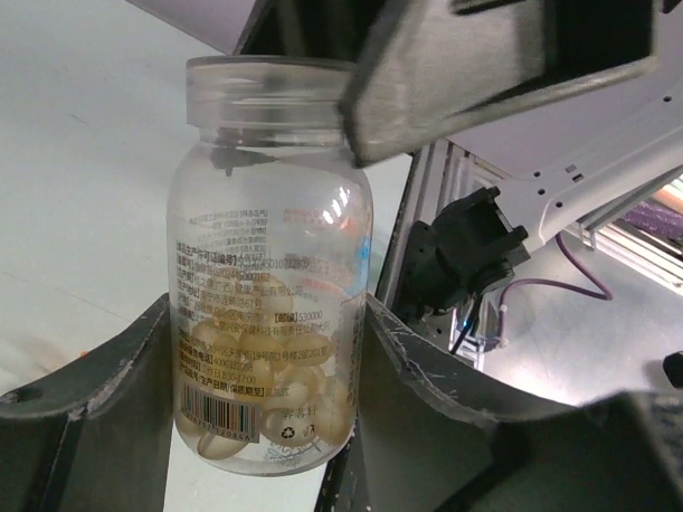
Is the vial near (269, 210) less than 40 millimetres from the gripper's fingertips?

No.

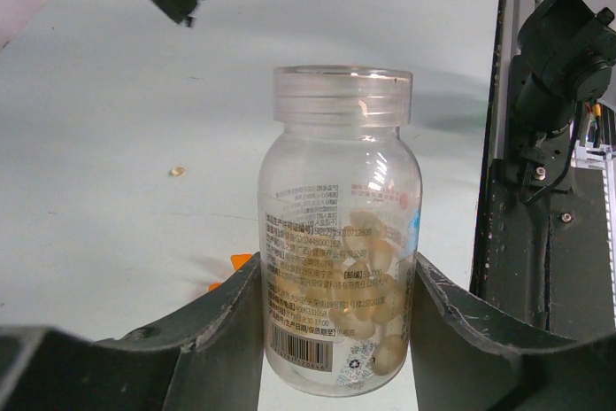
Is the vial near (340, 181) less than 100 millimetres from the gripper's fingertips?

Yes.

